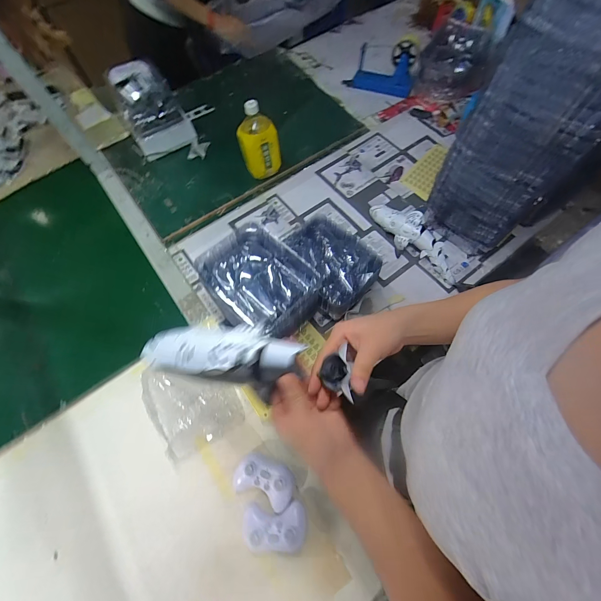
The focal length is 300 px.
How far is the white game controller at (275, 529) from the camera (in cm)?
52.8
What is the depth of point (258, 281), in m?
0.565
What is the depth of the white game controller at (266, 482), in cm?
56.1
